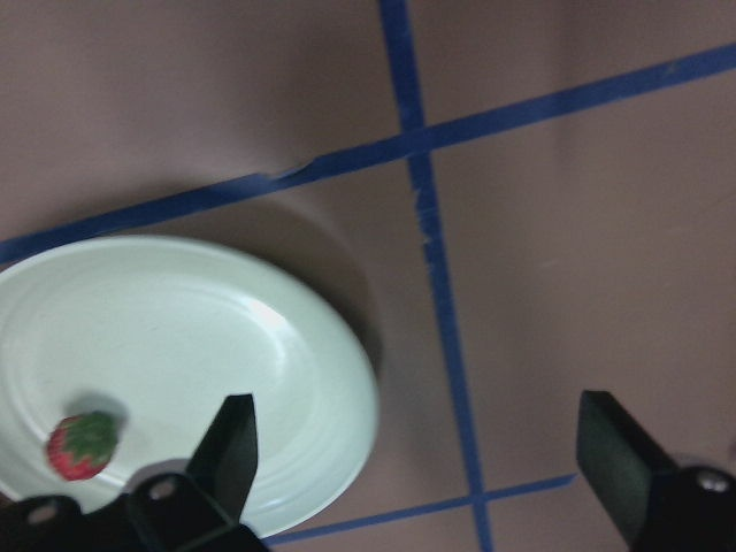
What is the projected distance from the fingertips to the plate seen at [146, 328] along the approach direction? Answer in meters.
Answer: 0.084 m
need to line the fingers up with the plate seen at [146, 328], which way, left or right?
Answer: left
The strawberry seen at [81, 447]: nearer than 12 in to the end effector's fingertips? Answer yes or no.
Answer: yes
